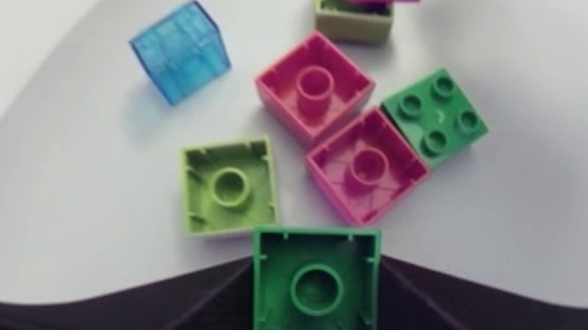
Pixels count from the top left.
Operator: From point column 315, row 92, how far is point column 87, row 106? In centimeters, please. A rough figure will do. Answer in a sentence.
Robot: A string stretched from point column 315, row 92 to point column 87, row 106 would measure 11 cm.
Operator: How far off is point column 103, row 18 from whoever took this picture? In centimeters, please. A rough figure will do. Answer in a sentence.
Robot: The depth of point column 103, row 18 is 18 cm.
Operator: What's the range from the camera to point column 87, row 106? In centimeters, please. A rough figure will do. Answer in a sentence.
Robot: Measured from the camera, point column 87, row 106 is 16 cm away.
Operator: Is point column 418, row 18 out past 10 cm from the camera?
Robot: Yes
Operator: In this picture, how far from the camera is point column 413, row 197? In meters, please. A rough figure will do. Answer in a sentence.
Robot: From the viewpoint of this photo, point column 413, row 197 is 0.15 m away.
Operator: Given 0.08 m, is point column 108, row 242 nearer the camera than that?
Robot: No
